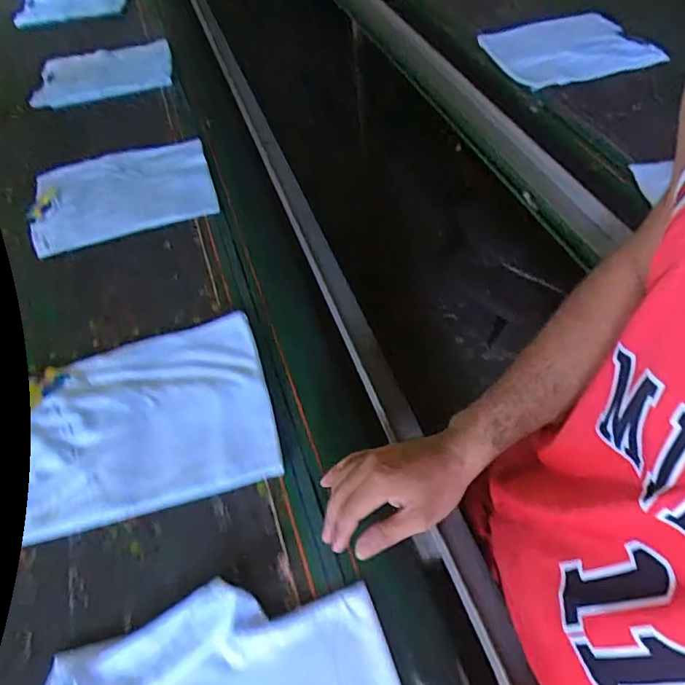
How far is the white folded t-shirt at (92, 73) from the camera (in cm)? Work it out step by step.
Edge pixels: (32, 93), (172, 67)
Actual size ≈ 31.7 cm
Apparent size = √((172 - 32)² + (93 - 67)²) = 142 px
Focal length ≈ 530 px
Depth = focal length × actual size / apparent size = 530 × 31.7 / 142 = 118.3 cm
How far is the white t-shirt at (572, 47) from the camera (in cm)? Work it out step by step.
Edge pixels: (477, 36), (668, 60)
Actual size ≈ 40.9 cm
Apparent size = √((668 - 477)² + (60 - 36)²) = 193 px
Depth = focal length × actual size / apparent size = 530 × 40.9 / 193 = 112.3 cm
